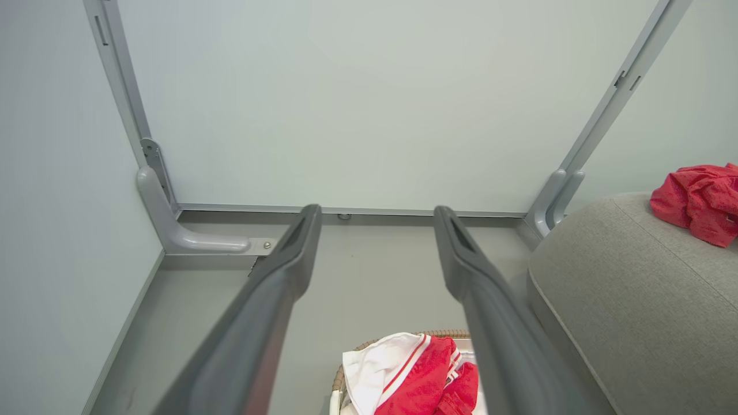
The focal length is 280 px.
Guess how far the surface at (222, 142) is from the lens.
Roughly 22.3 in.
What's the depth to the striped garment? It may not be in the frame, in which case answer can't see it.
Roughly 15.6 in.
